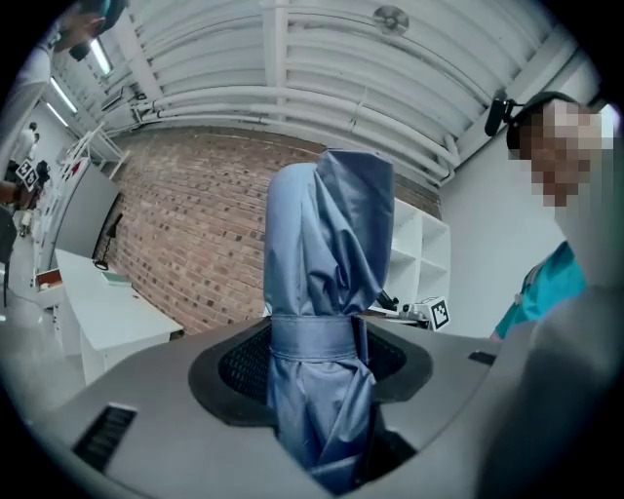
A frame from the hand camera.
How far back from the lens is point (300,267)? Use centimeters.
9.7 centimeters

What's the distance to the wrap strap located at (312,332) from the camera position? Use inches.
3.6 inches

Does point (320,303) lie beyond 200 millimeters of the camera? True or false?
false

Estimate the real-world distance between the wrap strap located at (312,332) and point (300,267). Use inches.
1.8 inches

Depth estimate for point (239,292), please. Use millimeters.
849 millimeters

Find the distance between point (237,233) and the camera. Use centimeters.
93.0 centimeters

